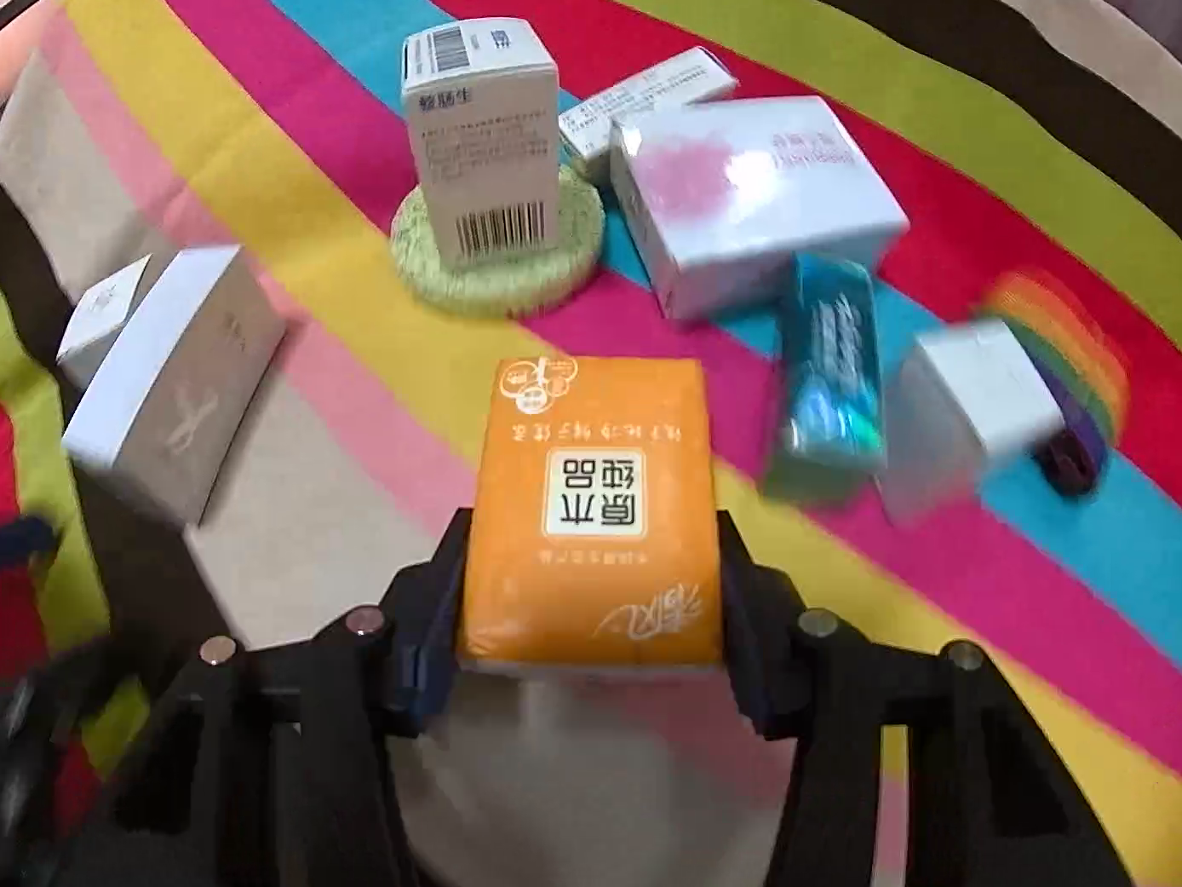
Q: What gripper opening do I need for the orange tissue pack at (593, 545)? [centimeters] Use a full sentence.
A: The estimated width of the orange tissue pack at (593, 545) is 4.8 cm.
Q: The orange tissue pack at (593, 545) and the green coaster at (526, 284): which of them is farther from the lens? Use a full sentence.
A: Given the orange tissue pack at (593, 545) and the green coaster at (526, 284), the farther one from the lens is the green coaster.
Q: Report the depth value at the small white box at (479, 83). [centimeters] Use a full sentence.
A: The small white box at (479, 83) is at a depth of 11.2 cm.
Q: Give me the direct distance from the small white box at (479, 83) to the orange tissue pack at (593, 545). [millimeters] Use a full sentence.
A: Measured in 3D, the distance from the small white box at (479, 83) to the orange tissue pack at (593, 545) is 110 mm.
